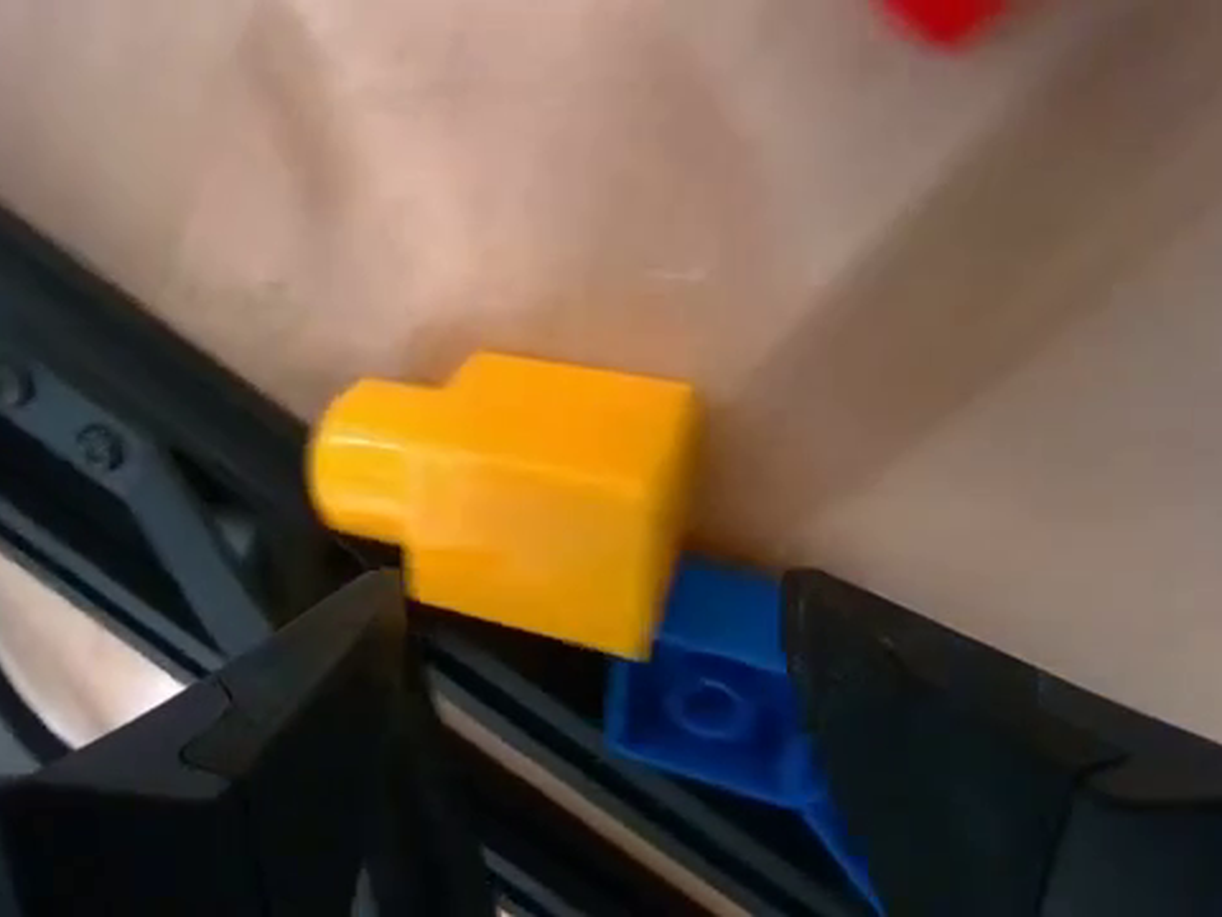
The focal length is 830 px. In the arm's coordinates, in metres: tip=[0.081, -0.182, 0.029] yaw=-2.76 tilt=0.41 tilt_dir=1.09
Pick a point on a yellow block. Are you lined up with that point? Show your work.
Yellow block: pixel (515, 497)
Where the gripper would land: (596, 576)
Gap right in the image: about -0.013 m
Gap up in the image: about 0.011 m
Image right, in the arm's axes = (cos(yaw), sin(yaw)) = (cos(-2.76), sin(-2.76)) = (-0.928, -0.372)
Image up, in the arm's axes = (-sin(yaw), cos(yaw)) = (0.372, -0.928)
Move = gap right * image right + gap up * image up = -0.013 * (-0.928, -0.372) + 0.011 * (0.372, -0.928) = (0.016, -0.005) m
New position = tip + move = (0.081, -0.182) + (0.016, -0.005) = (0.097, -0.187) m
Length of the move = sqrt(0.016^2 + (-0.005)^2) = 0.017 m
Lined up (within 0.02 m)? 0.017 < 0.02, so yes
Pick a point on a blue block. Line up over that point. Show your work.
Blue block: pixel (721, 689)
Where the gripper would land: (596, 576)
Gap right in the image: about 0.020 m
Gap up in the image: about -0.028 m
Image right, in the arm's axes = (cos(yaw), sin(yaw)) = (cos(-2.76), sin(-2.76)) = (-0.928, -0.372)
Image up, in the arm's axes = (-sin(yaw), cos(yaw)) = (0.372, -0.928)
Move = gap right * image right + gap up * image up = 0.020 * (-0.928, -0.372) + (-0.028) * (0.372, -0.928) = (-0.029, 0.019) m
New position = tip + move = (0.081, -0.182) + (-0.029, 0.019) = (0.052, -0.163) m
Length of the move = sqrt((-0.029)^2 + 0.019^2) = 0.035 m
Lined up already (within 0.02 m)? 0.035 >= 0.02, so no
